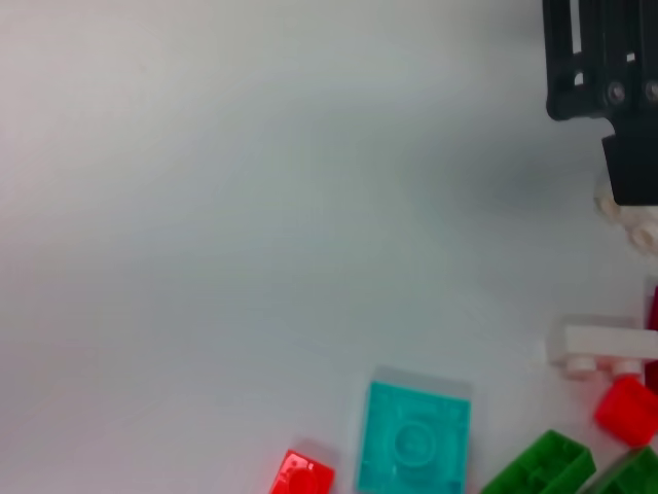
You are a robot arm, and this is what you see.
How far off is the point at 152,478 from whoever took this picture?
The distance between the lens and the point at 152,478 is 178mm.
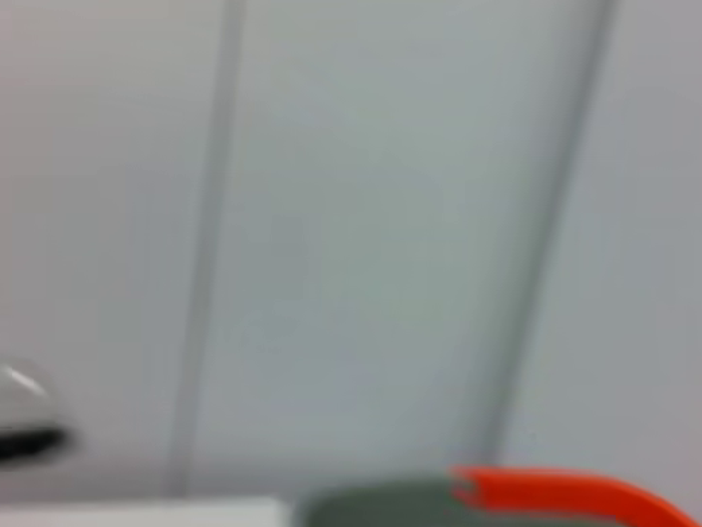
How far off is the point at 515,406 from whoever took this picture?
The distance between the lens and the point at 515,406 is 842mm.
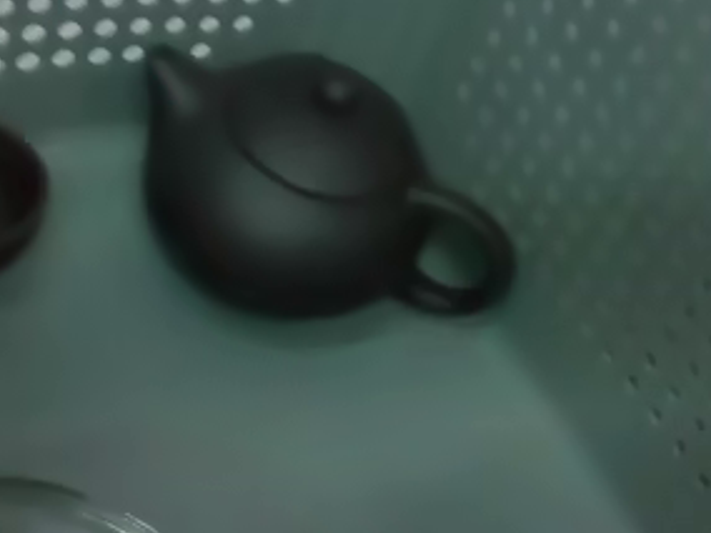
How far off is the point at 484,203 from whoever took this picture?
The distance between the lens and the point at 484,203 is 435mm.
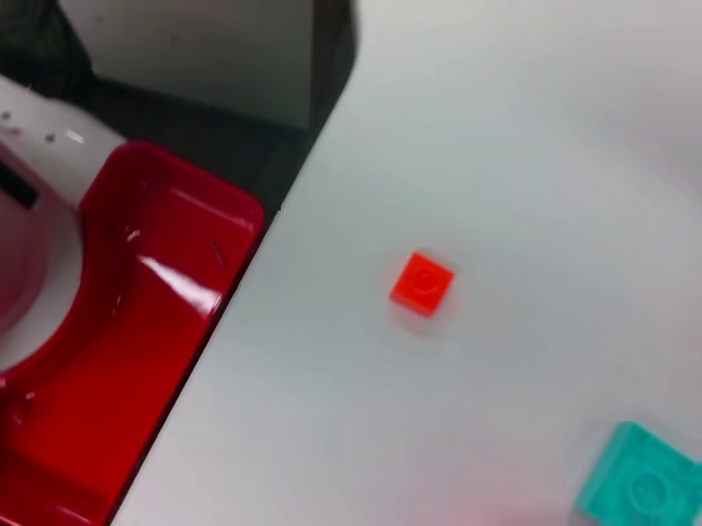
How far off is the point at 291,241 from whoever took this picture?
The distance between the lens and the point at 291,241 is 221mm.
